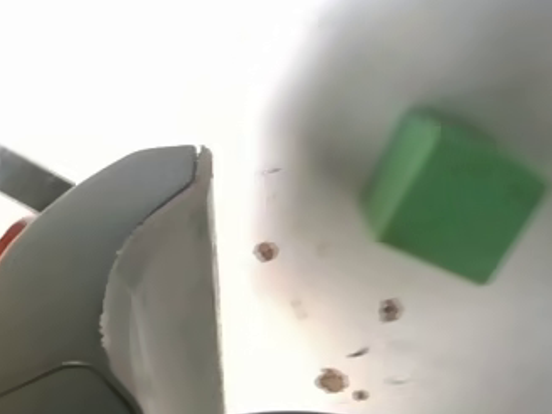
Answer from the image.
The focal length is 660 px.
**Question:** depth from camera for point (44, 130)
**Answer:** ~231 mm.

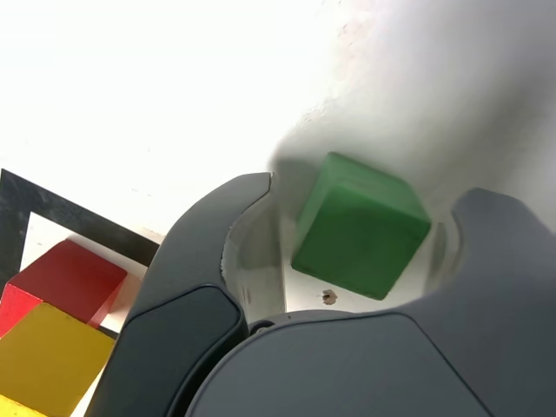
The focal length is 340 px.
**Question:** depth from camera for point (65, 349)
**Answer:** ~147 mm.

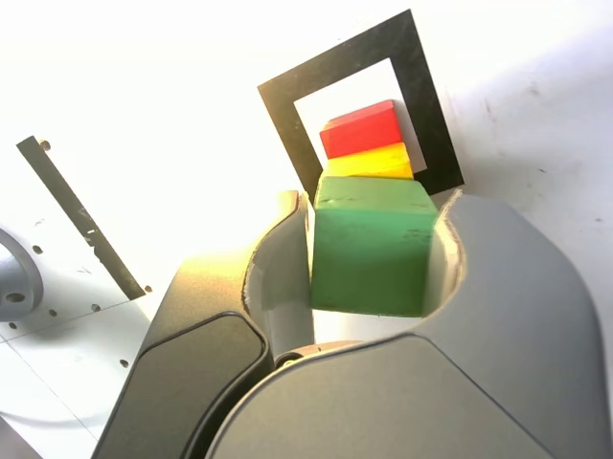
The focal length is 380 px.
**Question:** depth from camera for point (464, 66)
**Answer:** ~206 mm.

